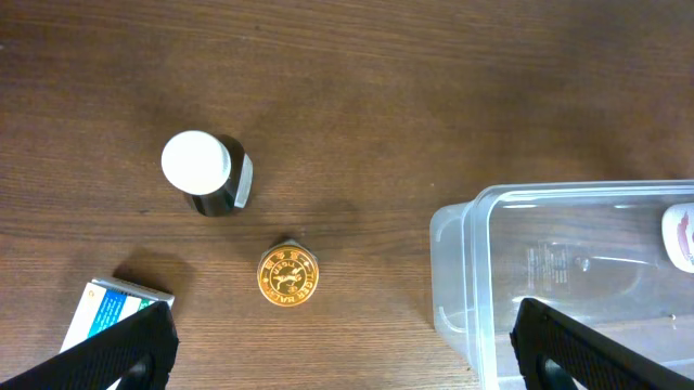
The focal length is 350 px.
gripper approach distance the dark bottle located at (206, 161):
8.7 cm
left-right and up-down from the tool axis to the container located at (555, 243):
19.0 cm right and 10.7 cm down
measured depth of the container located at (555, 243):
32.0 cm
